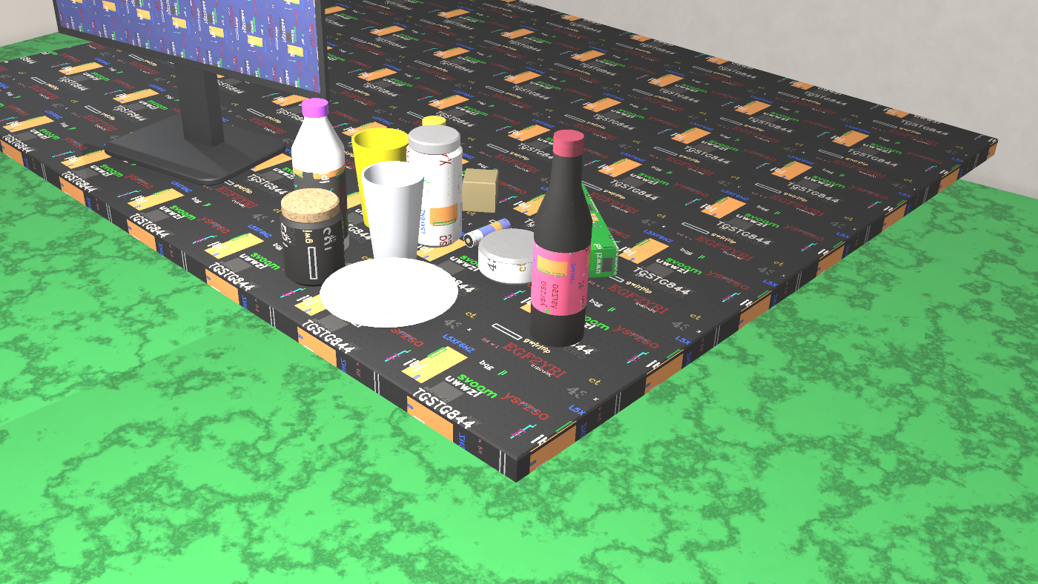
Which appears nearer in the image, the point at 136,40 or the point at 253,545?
the point at 136,40

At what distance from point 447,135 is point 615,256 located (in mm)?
246

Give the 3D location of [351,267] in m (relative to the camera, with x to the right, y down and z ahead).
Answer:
(-0.194, -0.028, 1.241)

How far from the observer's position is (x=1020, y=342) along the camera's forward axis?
2.50m

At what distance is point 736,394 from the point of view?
2280 mm

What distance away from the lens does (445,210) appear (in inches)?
51.35

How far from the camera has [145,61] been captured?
1891mm

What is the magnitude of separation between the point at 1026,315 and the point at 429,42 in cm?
160.2

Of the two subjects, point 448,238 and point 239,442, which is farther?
point 239,442

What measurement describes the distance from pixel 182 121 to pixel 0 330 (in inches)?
44.12

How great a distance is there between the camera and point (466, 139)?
5.362 feet

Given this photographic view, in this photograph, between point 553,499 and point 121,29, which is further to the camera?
point 553,499

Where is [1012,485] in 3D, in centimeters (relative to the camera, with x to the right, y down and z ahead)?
(94.5, 37.0, 205.6)

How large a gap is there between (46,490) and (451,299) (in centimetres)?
114.9

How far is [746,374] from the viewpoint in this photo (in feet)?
7.70

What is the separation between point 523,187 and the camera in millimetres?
1495

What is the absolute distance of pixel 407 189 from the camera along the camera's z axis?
1227 mm

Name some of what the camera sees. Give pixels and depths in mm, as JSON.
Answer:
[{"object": "battery", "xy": [485, 230], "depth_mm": 1341}, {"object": "monitor", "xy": [202, 53], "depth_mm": 1466}]
